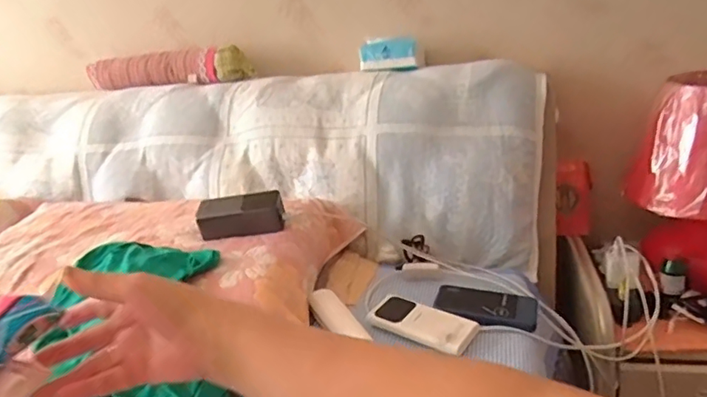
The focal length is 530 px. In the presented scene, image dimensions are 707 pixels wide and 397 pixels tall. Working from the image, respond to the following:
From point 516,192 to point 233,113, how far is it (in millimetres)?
565

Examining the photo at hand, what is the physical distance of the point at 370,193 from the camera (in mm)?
958

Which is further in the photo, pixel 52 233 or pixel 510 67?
pixel 510 67

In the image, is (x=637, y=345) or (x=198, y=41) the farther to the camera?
(x=198, y=41)

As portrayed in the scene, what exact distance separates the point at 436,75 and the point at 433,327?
19.37 inches

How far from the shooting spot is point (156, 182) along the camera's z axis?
3.529ft

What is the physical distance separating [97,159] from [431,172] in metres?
0.693

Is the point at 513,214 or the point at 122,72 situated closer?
the point at 513,214

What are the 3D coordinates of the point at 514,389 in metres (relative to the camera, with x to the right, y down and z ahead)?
(0.089, 0.105, 0.293)

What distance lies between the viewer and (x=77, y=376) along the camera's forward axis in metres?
0.392

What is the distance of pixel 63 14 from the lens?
1293 millimetres

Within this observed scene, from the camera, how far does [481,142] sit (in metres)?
0.923

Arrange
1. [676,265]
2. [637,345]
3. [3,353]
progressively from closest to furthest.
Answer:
[3,353] < [637,345] < [676,265]

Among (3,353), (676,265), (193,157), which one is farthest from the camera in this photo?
(193,157)

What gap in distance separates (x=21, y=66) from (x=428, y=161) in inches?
44.65

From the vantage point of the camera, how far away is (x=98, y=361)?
1.315 feet

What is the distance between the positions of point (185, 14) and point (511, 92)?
0.786 metres

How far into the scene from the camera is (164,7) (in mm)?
1260

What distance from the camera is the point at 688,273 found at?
0.923 m

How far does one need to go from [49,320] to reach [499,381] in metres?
0.307

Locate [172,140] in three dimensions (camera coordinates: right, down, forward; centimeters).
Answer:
(-36.4, -11.6, 107.1)

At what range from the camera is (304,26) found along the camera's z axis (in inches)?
46.79

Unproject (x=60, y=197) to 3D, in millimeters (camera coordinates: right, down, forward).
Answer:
(-613, -3, 1113)
